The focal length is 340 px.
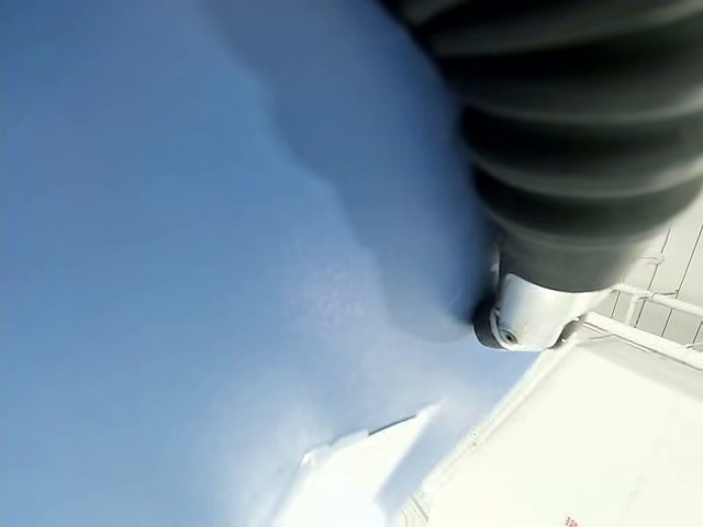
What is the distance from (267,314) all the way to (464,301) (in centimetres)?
6.0

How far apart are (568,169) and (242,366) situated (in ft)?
0.235

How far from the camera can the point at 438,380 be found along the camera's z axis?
115mm

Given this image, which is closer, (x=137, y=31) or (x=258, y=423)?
(x=137, y=31)

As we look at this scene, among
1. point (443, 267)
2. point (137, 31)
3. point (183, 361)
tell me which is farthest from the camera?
point (443, 267)

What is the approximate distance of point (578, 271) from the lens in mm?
79

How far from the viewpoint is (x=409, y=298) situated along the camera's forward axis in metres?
0.088

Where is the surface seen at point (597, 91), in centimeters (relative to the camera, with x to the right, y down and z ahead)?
(3.4, -2.7, 5.0)

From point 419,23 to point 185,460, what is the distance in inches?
3.74

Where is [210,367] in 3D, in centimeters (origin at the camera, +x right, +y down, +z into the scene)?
(-2.9, 1.7, 6.7)

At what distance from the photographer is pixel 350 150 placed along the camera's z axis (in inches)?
2.48

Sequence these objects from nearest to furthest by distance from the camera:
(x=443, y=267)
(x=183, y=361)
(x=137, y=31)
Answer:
1. (x=137, y=31)
2. (x=183, y=361)
3. (x=443, y=267)

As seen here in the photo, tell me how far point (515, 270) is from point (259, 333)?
65 millimetres

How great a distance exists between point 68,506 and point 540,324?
115mm

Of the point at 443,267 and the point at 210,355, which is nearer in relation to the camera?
the point at 210,355

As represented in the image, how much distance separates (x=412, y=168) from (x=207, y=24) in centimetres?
4.2

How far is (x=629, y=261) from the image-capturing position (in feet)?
0.246

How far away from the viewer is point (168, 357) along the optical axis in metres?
0.062

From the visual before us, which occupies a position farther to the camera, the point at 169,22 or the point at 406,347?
the point at 406,347

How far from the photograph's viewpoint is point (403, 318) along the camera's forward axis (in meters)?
0.091

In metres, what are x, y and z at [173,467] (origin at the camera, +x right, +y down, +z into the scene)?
(-0.039, 0.039, 0.072)

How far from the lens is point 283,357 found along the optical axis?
7.6 centimetres

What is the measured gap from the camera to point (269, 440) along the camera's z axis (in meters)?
0.084
